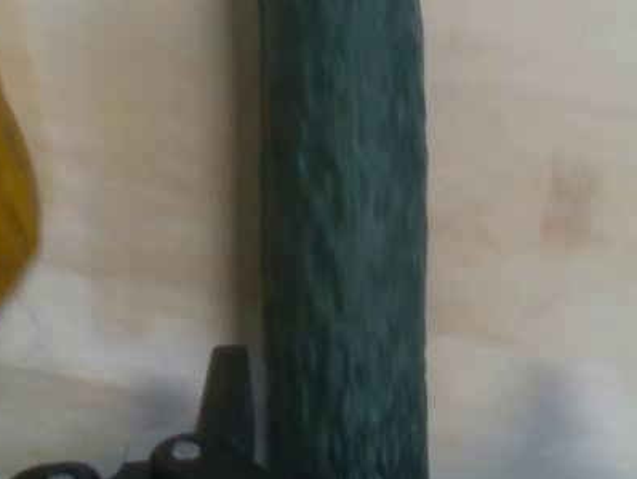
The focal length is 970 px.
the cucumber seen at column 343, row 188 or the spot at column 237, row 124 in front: the cucumber seen at column 343, row 188
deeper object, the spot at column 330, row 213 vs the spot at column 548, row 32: the spot at column 548, row 32
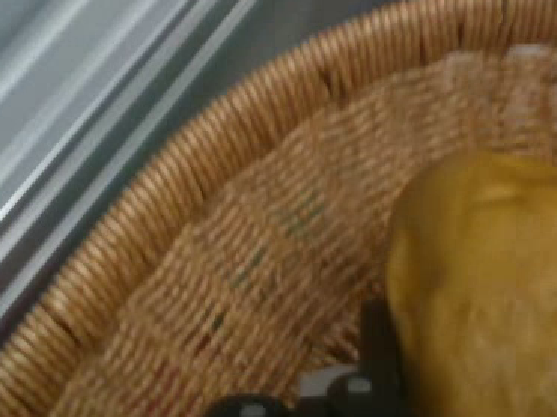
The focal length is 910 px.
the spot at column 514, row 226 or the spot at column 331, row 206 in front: the spot at column 514, row 226
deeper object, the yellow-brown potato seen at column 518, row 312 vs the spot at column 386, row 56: the spot at column 386, row 56
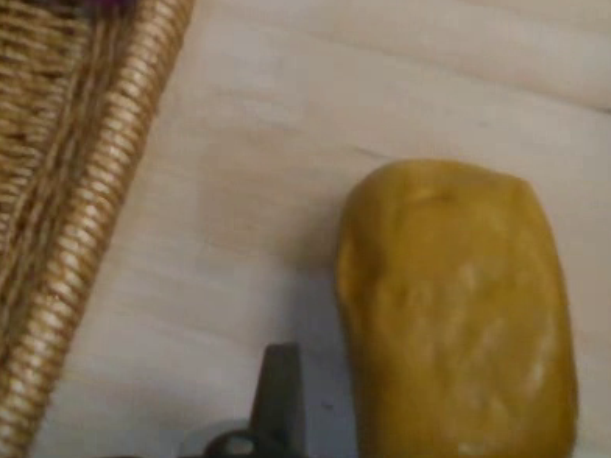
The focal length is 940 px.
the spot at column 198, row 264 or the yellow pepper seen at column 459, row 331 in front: the yellow pepper seen at column 459, row 331
